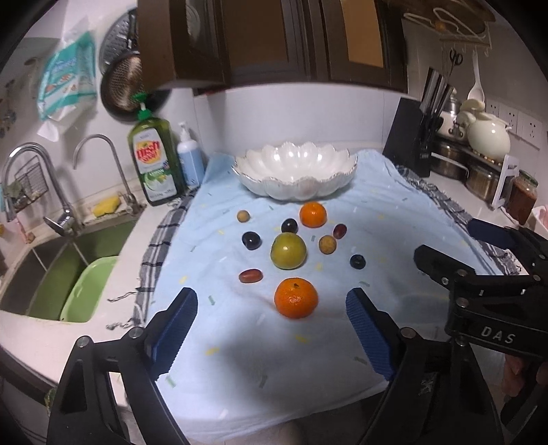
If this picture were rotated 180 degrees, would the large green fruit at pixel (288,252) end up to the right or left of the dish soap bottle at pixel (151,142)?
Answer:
left
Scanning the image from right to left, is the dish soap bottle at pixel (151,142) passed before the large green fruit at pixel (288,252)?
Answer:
no
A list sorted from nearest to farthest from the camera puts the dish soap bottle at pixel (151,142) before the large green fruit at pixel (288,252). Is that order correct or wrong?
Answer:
wrong
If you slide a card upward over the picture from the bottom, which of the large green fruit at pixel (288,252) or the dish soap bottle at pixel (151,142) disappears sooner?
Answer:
the large green fruit
